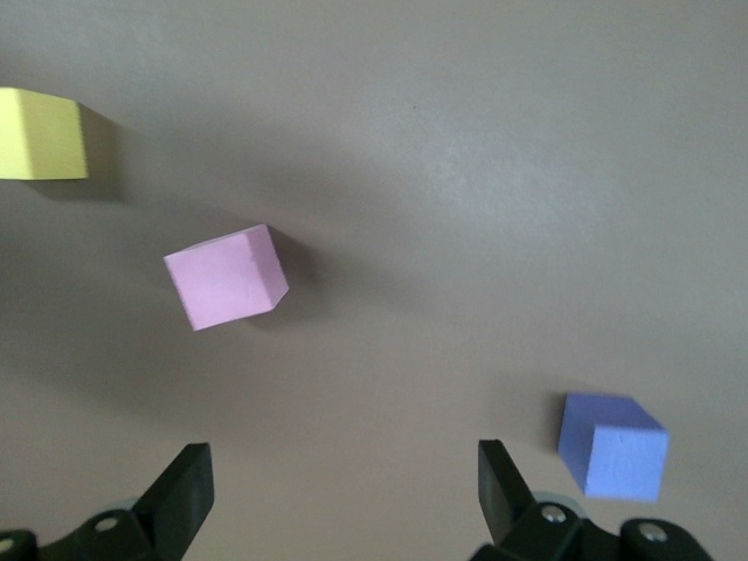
Tap the small matte pink cube seen at (227, 277) on its side farthest from the purple block seen at (611, 443). Does it scoot left or right as the camera sees it?
Answer: right
Which way in the image should the purple block seen at (611, 443) be dragged so it ends up nearer the yellow block seen at (40, 123), right or left?
Answer: left
When a scanner sweeps this picture from top to bottom, does it reach the purple block seen at (611, 443) later than the small matte pink cube seen at (227, 277)?
Answer: yes
After exchanging the two side halves of this picture, would the right half contain the yellow block seen at (40, 123)?
Answer: yes
Would the small matte pink cube seen at (227, 277) have a bigger row number than the purple block seen at (611, 443) in an image array where row 0 is the top?
Answer: no
